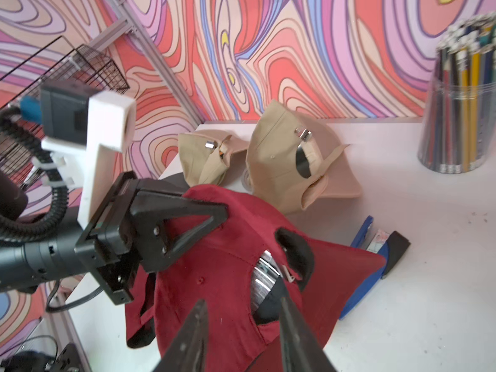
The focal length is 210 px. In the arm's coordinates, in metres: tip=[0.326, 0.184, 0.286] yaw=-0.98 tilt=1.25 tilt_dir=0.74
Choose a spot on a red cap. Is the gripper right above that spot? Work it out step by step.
Red cap: pixel (210, 274)
Spot straight below the gripper: (331, 371)
Error right in the picture ≈ -0.087 m
Error up in the picture ≈ 0.064 m
Picture right, in the arm's axes = (cos(yaw), sin(yaw)) = (cos(-0.98), sin(-0.98)) = (0.557, -0.830)
Picture up, in the arm's axes = (-sin(yaw), cos(yaw)) = (0.830, 0.557)
Move = error right × picture right + error up × picture up = -0.087 × (0.557, -0.830) + 0.064 × (0.830, 0.557) = (0.005, 0.108) m
New position = tip + move = (0.326, 0.184) + (0.005, 0.108) = (0.331, 0.292) m
Length of the move = √(0.005² + 0.108²) = 0.108 m
Lined up (within 0.02 m)? 0.108 ≥ 0.02, so no
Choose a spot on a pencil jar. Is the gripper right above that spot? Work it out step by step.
Pencil jar: pixel (464, 109)
Spot straight below the gripper: (331, 371)
Error right in the picture ≈ 0.242 m
Error up in the picture ≈ 0.230 m
Picture right, in the arm's axes = (cos(yaw), sin(yaw)) = (cos(-0.98), sin(-0.98)) = (0.557, -0.830)
Picture up, in the arm's axes = (-sin(yaw), cos(yaw)) = (0.830, 0.557)
Move = error right × picture right + error up × picture up = 0.242 × (0.557, -0.830) + 0.230 × (0.830, 0.557) = (0.326, -0.073) m
New position = tip + move = (0.326, 0.184) + (0.326, -0.073) = (0.652, 0.111) m
Length of the move = √(0.326² + (-0.073)²) = 0.334 m
Lined up (within 0.02 m)? 0.334 ≥ 0.02, so no
